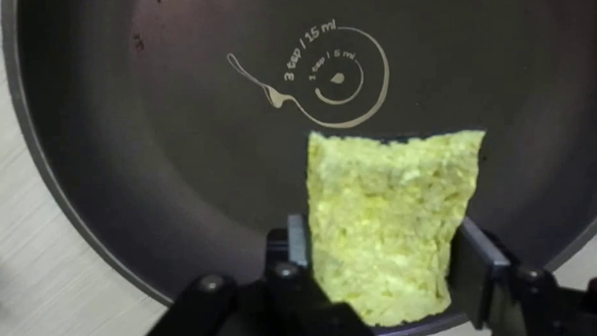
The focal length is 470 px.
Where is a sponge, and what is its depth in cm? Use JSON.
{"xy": [391, 190], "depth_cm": 14.2}
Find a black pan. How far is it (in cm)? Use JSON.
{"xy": [184, 61], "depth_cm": 26.5}
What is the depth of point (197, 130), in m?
0.284
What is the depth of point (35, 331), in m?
0.356
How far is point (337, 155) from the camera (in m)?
0.140
